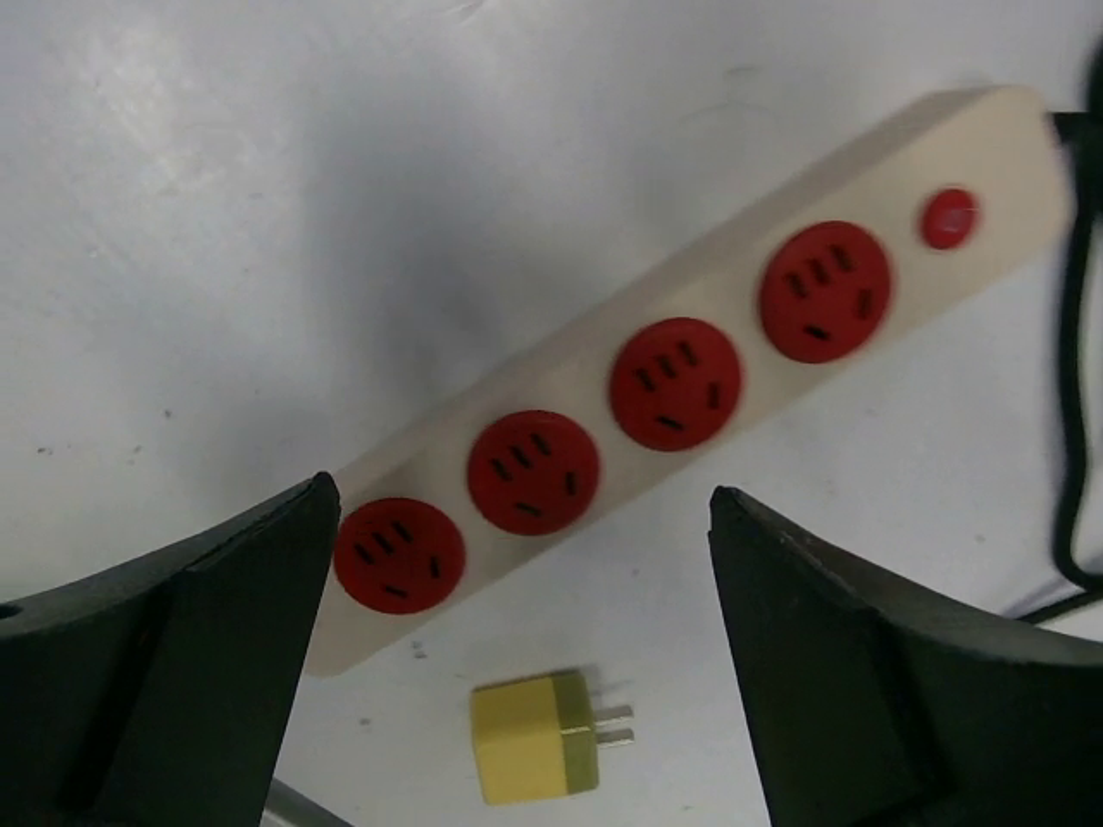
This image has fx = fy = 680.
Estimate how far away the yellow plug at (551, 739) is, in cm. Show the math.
Real size ≈ 4.5 cm
Opposite edges: (539, 676), (563, 796)
Apparent size = √((563 - 539)² + (796 - 676)²) = 122 px
Depth = focal length · real size / apparent size = 680 · 4.5 / 122 = 25.1 cm
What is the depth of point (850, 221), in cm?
16.6
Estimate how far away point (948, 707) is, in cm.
6.2
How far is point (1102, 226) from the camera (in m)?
0.21
